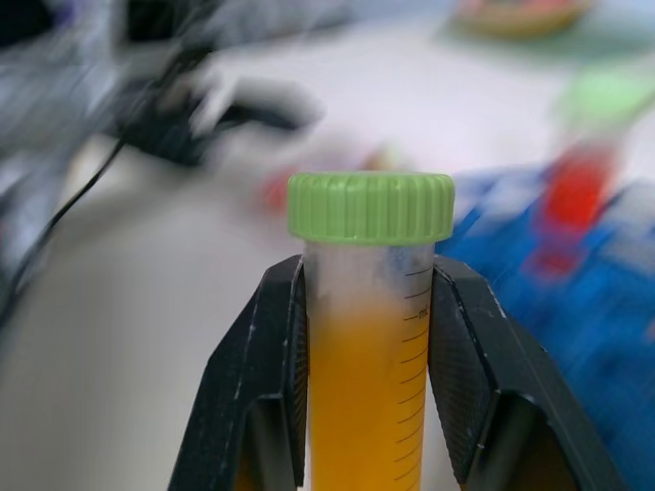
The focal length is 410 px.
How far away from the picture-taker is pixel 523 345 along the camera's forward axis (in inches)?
2.49

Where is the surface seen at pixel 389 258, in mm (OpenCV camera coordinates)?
(12, 3, 76)

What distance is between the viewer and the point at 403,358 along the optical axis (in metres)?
0.082

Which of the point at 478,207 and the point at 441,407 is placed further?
the point at 478,207

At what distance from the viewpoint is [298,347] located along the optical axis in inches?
2.73

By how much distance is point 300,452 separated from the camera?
0.068m

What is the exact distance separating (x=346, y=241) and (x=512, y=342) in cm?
3.2

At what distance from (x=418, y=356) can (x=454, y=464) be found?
21 mm

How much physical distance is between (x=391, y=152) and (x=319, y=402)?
29.1 centimetres

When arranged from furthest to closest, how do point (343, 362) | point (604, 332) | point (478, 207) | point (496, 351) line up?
point (478, 207)
point (604, 332)
point (343, 362)
point (496, 351)

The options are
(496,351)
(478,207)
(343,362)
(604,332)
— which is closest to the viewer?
(496,351)

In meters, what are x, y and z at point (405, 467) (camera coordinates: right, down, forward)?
(0.019, 0.051, 0.091)

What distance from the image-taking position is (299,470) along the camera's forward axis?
0.069 m

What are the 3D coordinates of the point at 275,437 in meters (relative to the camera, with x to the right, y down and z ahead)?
(-0.007, 0.029, 0.060)

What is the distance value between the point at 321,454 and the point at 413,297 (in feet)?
0.143

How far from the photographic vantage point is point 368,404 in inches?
3.28

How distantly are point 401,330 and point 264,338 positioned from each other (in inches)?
1.13

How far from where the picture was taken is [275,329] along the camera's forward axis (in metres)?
0.068

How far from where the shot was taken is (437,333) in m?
0.085

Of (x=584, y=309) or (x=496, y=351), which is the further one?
(x=584, y=309)

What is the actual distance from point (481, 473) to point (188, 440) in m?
0.045

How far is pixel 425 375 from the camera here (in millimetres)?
89
